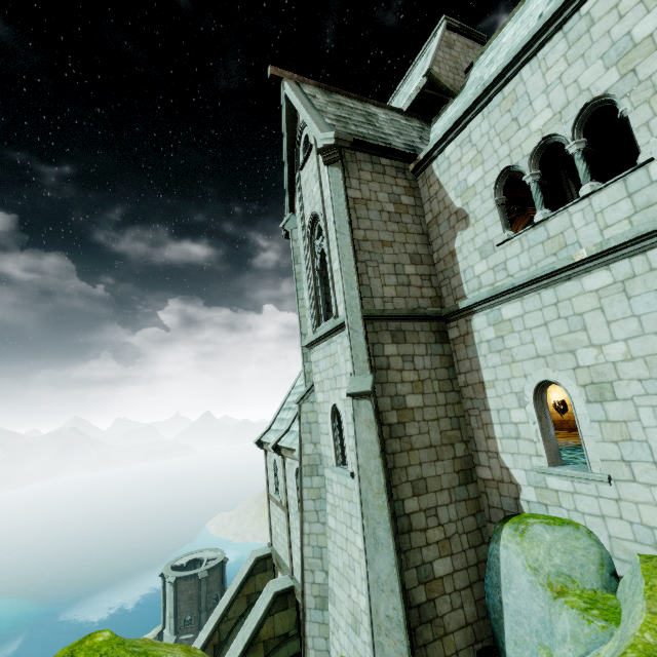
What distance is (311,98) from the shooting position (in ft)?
40.3

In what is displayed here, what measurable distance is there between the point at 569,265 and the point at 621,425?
318 cm

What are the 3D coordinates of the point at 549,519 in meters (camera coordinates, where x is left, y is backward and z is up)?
(-4.73, -7.02, -4.09)

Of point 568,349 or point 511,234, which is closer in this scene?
point 568,349

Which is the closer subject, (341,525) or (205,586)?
(341,525)

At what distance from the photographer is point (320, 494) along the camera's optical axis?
36.2 ft

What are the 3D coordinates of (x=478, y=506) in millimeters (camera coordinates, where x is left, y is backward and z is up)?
(-4034, -8812, -4778)

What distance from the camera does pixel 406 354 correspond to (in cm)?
920

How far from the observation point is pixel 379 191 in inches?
411

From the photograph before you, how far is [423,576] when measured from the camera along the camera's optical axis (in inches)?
300

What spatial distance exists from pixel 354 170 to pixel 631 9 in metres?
6.40

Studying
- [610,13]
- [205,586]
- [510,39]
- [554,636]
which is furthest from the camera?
[205,586]

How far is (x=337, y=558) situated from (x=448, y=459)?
15.3 feet

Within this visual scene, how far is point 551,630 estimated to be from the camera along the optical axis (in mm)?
5879

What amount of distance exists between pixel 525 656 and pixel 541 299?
7192 mm

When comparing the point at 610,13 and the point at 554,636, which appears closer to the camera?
the point at 554,636

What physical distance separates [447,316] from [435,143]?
534 cm

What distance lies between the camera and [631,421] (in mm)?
5945

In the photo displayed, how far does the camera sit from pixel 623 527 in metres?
6.07

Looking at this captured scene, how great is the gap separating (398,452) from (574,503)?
369 centimetres

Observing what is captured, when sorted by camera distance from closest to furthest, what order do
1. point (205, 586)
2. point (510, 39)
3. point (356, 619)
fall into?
point (356, 619)
point (510, 39)
point (205, 586)

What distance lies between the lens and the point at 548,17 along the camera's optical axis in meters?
6.96

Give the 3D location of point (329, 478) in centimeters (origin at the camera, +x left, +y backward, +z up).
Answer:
(-2, -1080, -494)
